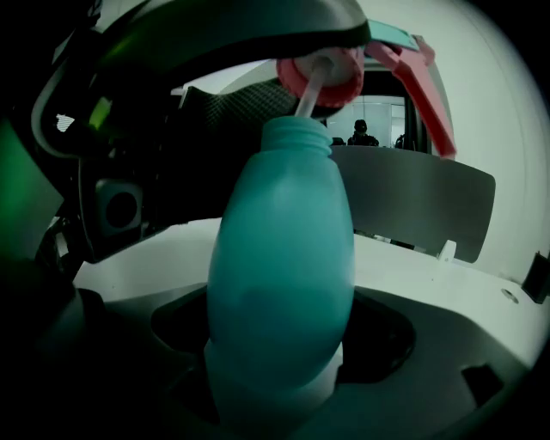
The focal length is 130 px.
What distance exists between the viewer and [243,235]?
54 millimetres

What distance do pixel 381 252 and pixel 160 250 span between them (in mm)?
471

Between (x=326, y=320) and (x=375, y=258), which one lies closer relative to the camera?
(x=326, y=320)

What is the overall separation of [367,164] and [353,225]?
0.565 feet

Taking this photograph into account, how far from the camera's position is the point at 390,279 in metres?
0.163

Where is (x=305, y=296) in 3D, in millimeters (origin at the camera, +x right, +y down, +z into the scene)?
(12, 30, 48)

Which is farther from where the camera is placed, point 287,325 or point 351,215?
point 351,215

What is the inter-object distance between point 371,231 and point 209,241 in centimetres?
41.2

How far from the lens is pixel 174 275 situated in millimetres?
148

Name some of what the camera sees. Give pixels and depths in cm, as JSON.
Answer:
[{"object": "teal spray bottle", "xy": [280, 265], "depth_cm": 4.9}]

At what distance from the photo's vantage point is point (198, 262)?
0.185m

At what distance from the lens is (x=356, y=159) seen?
0.972 ft

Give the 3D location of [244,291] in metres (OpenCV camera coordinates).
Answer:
(-0.013, 0.030, 0.050)

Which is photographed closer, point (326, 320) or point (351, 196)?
point (326, 320)

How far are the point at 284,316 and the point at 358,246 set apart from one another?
0.308 metres

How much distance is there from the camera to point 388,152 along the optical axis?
23.8 centimetres

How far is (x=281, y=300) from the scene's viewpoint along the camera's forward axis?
0.156 feet

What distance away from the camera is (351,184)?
323mm
